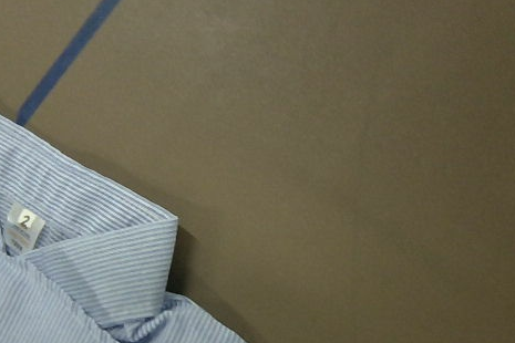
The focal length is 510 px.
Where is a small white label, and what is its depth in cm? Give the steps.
Location: (23, 224)
Opposite edges: (11, 251), (30, 210)
Apparent size = sqrt((30 - 11)^2 + (251 - 210)^2) = 45 px
True size: about 2.4 cm
Depth = focal length * true size / apparent size = 510 * 2.4 / 45 = 27.2 cm
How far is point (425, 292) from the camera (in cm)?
21.7
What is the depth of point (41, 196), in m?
0.269
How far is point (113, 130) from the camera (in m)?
0.273
